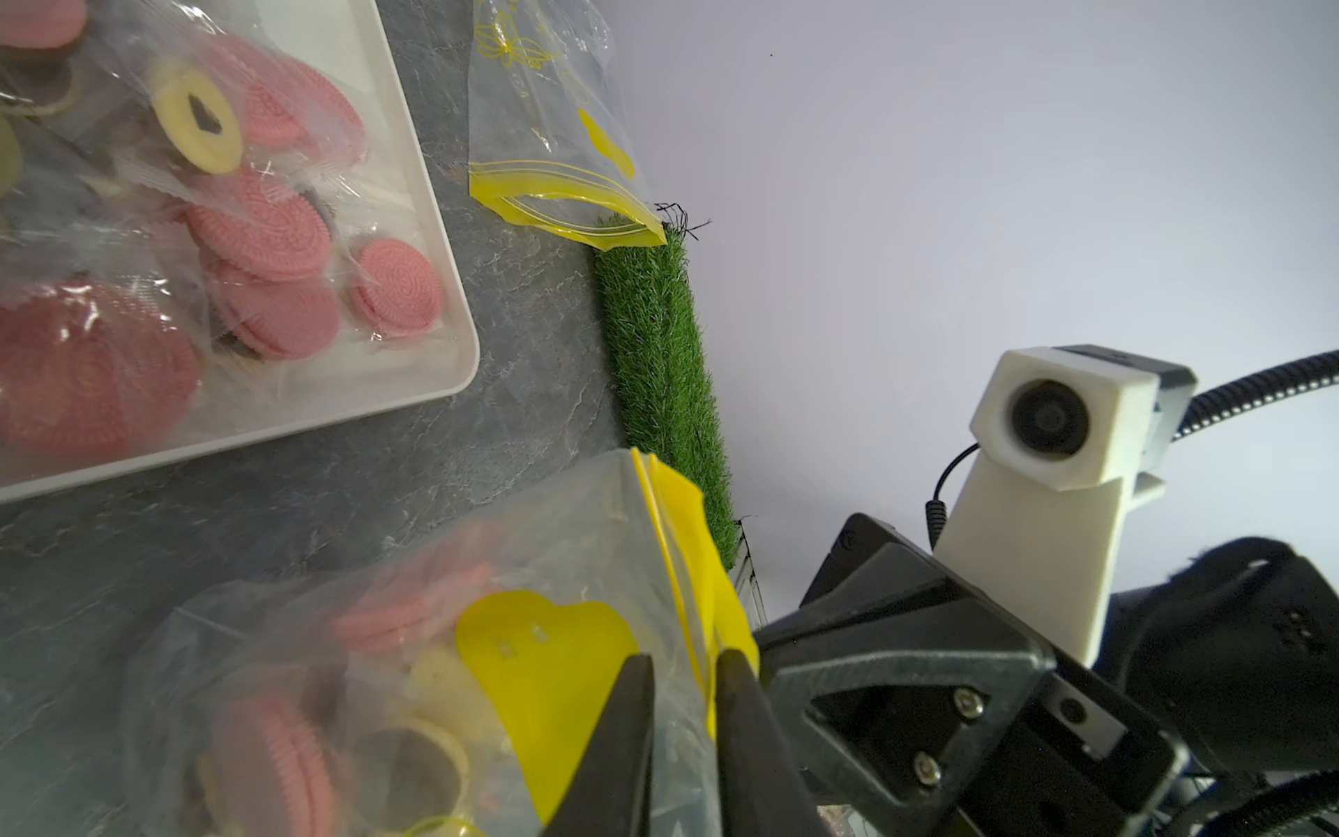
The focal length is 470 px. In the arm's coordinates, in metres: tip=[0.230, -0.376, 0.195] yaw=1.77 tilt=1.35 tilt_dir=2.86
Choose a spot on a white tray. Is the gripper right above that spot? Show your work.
White tray: at (360, 379)
Where the gripper would land: (216, 704)
Gap right in the image ≈ -0.005 m, after correcting for the viewing angle (in raw pixels, the point is right of the landing spot)
Gap up in the image ≈ 0.119 m
Image right, in the arm's axes = (cos(yaw), sin(yaw)) = (cos(1.77), sin(1.77)) = (-0.198, 0.980)
Image up, in the arm's axes = (-sin(yaw), cos(yaw)) = (-0.980, -0.198)
Move = gap right · image right + gap up · image up = -0.005 · (-0.198, 0.980) + 0.119 · (-0.980, -0.198) = (-0.116, -0.028) m
New position = tip + move = (0.230, -0.376) + (-0.116, -0.028) = (0.114, -0.404) m
Distance to move = √((-0.116)² + (-0.028)²) = 0.119 m
Lined up (within 0.02 m)? 0.119 ≥ 0.02, so no
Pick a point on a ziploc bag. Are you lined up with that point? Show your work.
Ziploc bag: at (555, 172)
Where the gripper would land: (216, 704)
Gap right in the image ≈ 0.037 m
Gap up in the image ≈ 0.302 m
Image right, in the arm's axes = (cos(yaw), sin(yaw)) = (cos(1.77), sin(1.77)) = (-0.198, 0.980)
Image up, in the arm's axes = (-sin(yaw), cos(yaw)) = (-0.980, -0.198)
Move = gap right · image right + gap up · image up = 0.037 · (-0.198, 0.980) + 0.302 · (-0.980, -0.198) = (-0.303, -0.024) m
New position = tip + move = (0.230, -0.376) + (-0.303, -0.024) = (-0.073, -0.400) m
Distance to move = √((-0.303)² + (-0.024)²) = 0.304 m
Lined up (within 0.02 m)? 0.304 ≥ 0.02, so no
